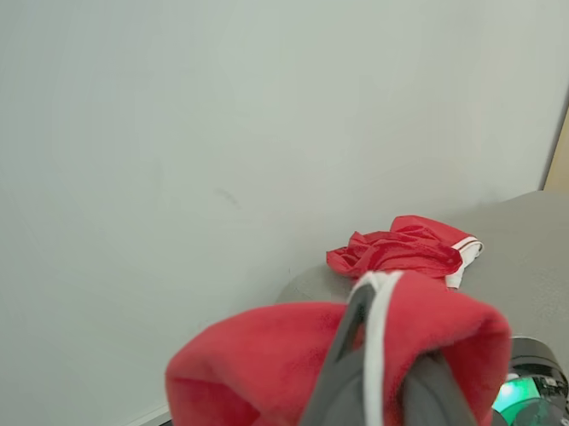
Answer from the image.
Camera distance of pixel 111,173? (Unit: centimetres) 58.9 cm from the camera.
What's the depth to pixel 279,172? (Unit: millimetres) I'd estimate 742 mm.
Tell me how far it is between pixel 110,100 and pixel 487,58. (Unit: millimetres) Estimated: 876 mm.
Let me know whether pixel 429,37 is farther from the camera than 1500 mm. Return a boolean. false
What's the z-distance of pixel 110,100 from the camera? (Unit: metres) I'd estimate 0.567 m.
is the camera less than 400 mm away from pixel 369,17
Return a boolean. false
